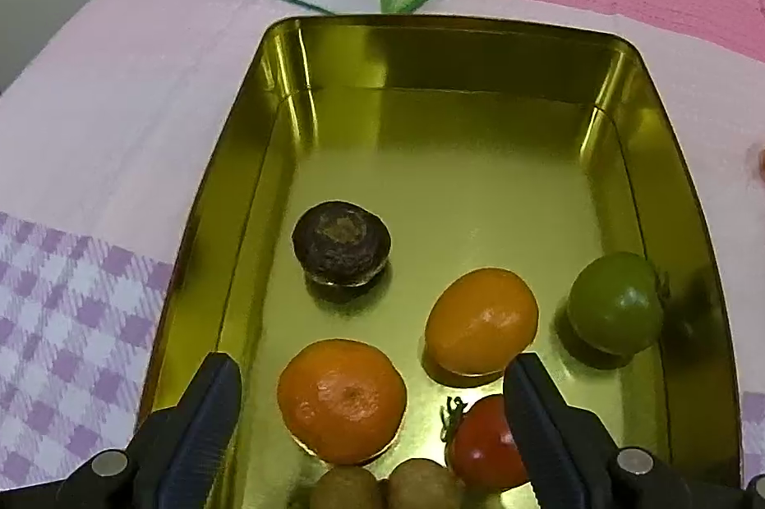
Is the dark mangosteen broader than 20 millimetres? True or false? True
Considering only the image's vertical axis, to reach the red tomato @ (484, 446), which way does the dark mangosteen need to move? Down
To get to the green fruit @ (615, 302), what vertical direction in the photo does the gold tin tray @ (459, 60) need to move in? Down
